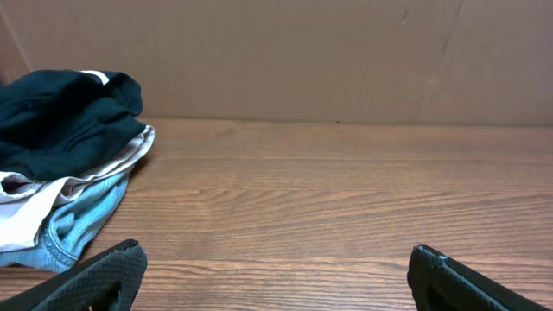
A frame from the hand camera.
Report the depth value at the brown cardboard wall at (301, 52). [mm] 540 mm, roughly.
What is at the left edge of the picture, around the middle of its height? It is a pile of crumpled cloth in dark, white and light blue.
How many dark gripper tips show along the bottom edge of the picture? Two
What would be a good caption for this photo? A small heap of fabric lies on a wood-grain surface in front of a plain brown wall, with the gripper's dark tips below.
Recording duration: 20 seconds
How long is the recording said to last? 20 seconds
